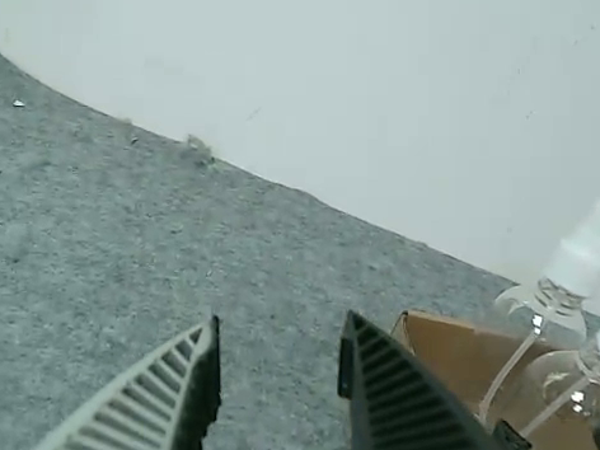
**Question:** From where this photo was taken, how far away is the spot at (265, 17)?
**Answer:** 43.9 centimetres

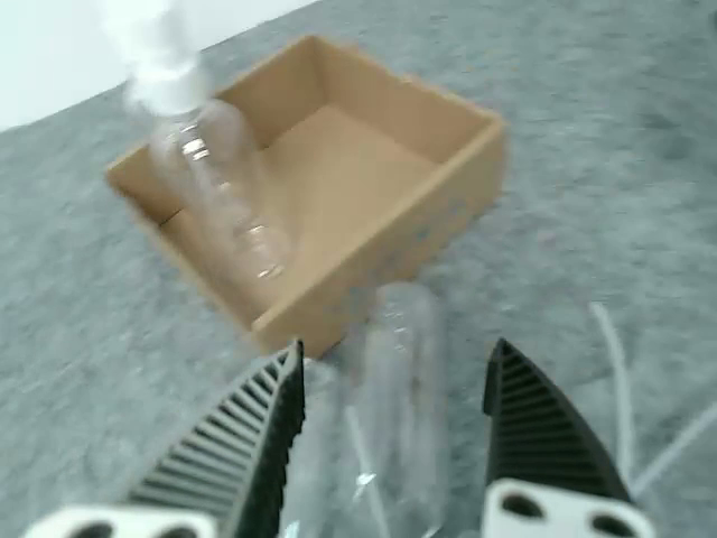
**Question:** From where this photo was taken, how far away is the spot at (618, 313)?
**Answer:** 23.2 centimetres

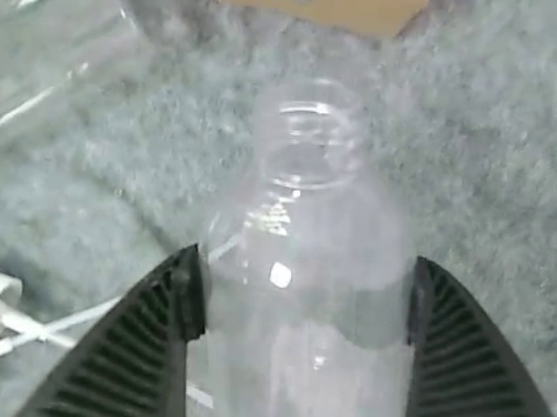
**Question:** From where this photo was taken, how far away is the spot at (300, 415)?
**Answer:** 15.1 centimetres

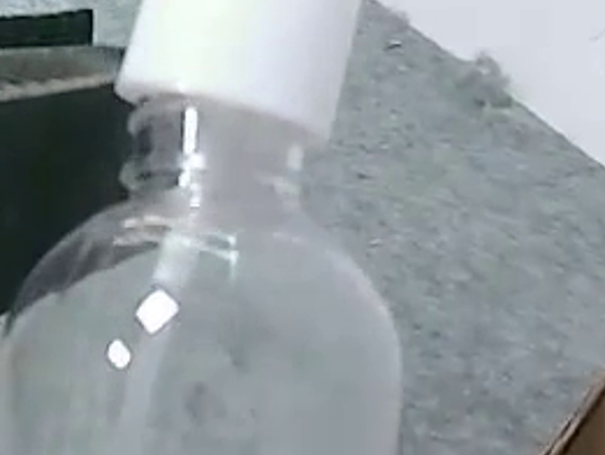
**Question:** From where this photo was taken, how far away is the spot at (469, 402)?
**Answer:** 36.2 centimetres

